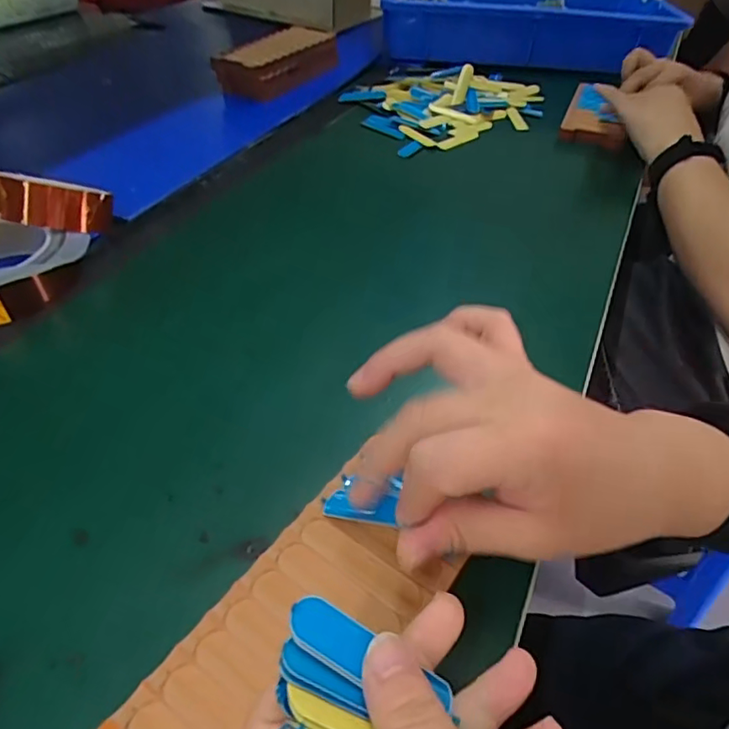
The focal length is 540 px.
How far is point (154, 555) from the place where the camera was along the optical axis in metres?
0.256

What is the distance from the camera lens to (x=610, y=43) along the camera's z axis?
81.8 cm

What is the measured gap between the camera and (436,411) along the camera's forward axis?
8.49 inches

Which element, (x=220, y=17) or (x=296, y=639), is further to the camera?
(x=220, y=17)

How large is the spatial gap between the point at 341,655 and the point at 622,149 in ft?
1.986

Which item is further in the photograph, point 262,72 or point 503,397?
point 262,72

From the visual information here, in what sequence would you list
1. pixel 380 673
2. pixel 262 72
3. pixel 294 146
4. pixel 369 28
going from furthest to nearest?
1. pixel 369 28
2. pixel 262 72
3. pixel 294 146
4. pixel 380 673

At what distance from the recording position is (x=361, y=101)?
66.9 cm

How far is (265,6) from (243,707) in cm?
110.6

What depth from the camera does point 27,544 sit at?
0.829ft

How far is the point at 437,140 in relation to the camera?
60.8 cm

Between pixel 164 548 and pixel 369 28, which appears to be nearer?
pixel 164 548

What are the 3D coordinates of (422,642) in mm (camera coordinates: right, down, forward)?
(20, 96, 187)

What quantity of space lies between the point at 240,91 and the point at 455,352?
611 mm

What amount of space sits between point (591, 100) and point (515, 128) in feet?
0.405

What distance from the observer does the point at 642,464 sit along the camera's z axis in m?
0.218

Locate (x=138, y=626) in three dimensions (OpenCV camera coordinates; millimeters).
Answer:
(-98, 114, 237)

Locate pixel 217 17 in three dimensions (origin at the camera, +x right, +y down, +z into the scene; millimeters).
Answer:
(-264, -622, 972)

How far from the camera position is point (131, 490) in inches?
11.15

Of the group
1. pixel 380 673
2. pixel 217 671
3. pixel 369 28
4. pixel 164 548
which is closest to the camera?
pixel 380 673

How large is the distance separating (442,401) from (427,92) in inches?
22.62

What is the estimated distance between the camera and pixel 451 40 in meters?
0.820

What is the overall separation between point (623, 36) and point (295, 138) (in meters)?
0.563
